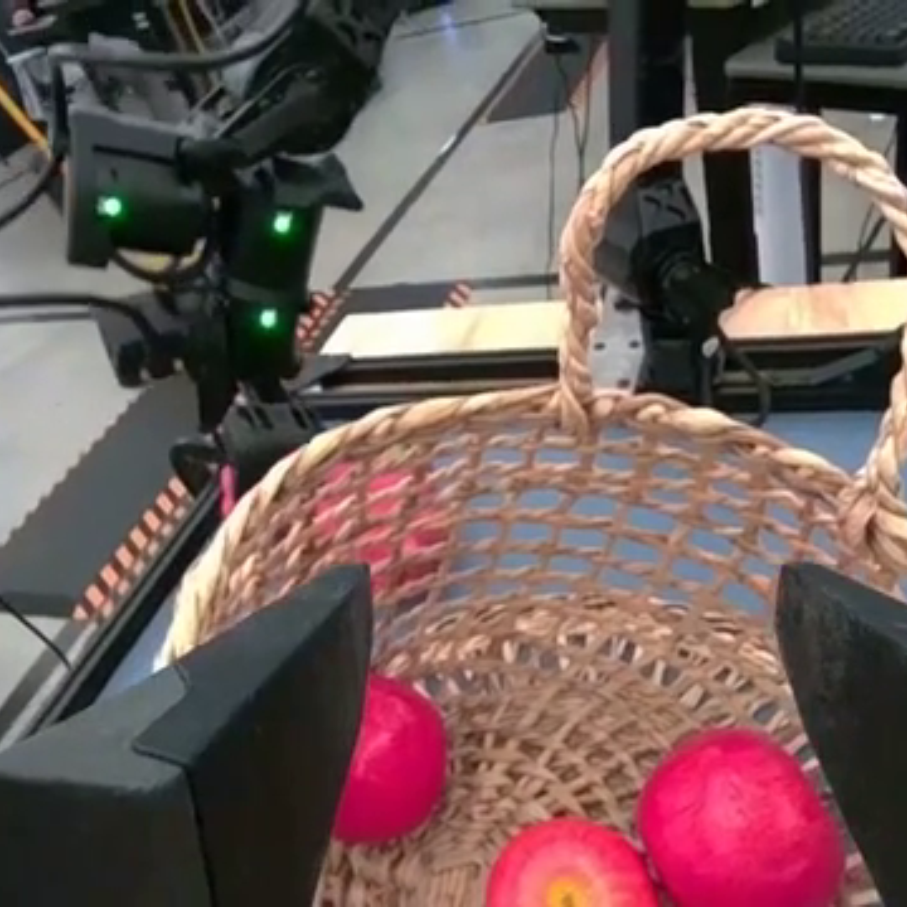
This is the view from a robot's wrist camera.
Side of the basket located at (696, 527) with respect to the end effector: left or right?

right

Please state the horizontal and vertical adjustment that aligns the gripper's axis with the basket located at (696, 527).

right: 8.1 centimeters / down: 10.2 centimeters

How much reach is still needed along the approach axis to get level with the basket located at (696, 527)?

24.7 centimeters

